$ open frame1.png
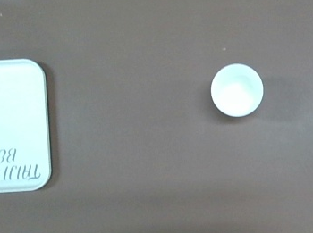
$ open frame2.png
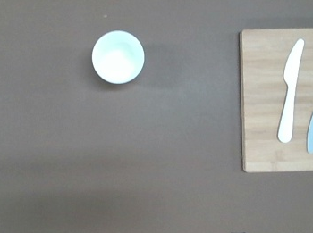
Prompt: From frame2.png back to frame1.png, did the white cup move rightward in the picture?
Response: yes

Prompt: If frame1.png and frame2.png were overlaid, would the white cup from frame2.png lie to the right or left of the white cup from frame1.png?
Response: left

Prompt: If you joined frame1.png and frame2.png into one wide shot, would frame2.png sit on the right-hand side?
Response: yes

